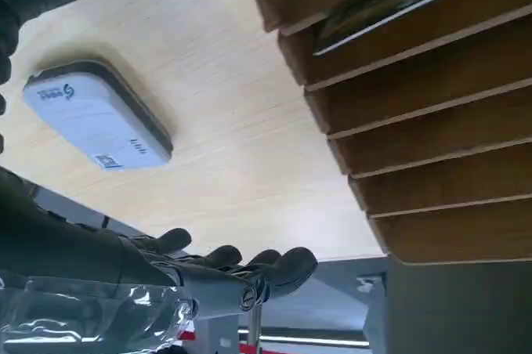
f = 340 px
Quick one: depth of the sensor seen at (95,113)? [mm] about 307 millimetres
Quick one: depth of the box seen at (463,124)? [mm] about 157 millimetres
Quick one: depth of the dark card seen at (378,7)? [mm] about 104 millimetres
Wider than 67 millimetres? I mean the sensor seen at (95,113). (yes/no) yes
In three-dimensional space, how far apart are the box seen at (463,124) and the sensor seen at (95,113)? [mm] about 278 millimetres
